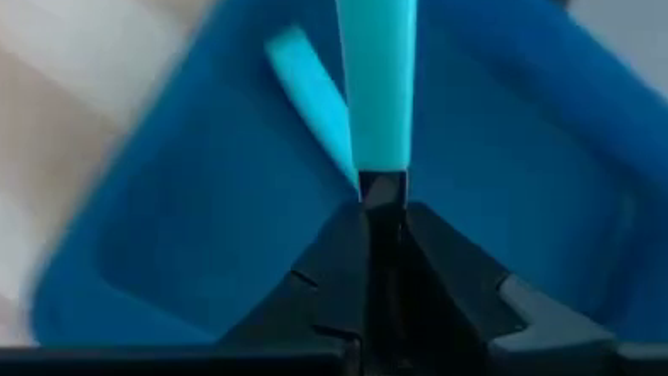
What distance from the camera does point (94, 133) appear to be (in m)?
0.216

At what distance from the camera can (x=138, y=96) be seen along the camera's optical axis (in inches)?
8.69

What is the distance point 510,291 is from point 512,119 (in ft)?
0.737

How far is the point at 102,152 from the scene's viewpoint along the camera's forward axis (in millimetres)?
218

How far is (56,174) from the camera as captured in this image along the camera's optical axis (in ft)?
0.697

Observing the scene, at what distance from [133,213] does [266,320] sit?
172 mm

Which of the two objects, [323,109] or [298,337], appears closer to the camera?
[298,337]

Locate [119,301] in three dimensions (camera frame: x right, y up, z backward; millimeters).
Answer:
(-83, -44, -220)

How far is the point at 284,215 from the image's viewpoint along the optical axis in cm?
24.2

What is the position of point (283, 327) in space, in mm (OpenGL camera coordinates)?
(-6, -15, -63)

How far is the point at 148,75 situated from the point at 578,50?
178 mm

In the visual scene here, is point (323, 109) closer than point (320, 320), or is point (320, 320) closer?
point (320, 320)

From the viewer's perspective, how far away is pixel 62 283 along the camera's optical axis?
20.9 centimetres

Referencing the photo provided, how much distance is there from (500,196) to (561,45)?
8.3 centimetres

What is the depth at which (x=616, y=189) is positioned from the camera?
0.303 metres

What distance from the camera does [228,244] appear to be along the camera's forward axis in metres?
0.234

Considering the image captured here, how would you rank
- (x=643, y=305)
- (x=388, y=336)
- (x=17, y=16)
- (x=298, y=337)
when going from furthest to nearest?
1. (x=643, y=305)
2. (x=17, y=16)
3. (x=388, y=336)
4. (x=298, y=337)

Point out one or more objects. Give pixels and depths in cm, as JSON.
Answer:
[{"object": "teal bin", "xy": [600, 259], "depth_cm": 30.3}]
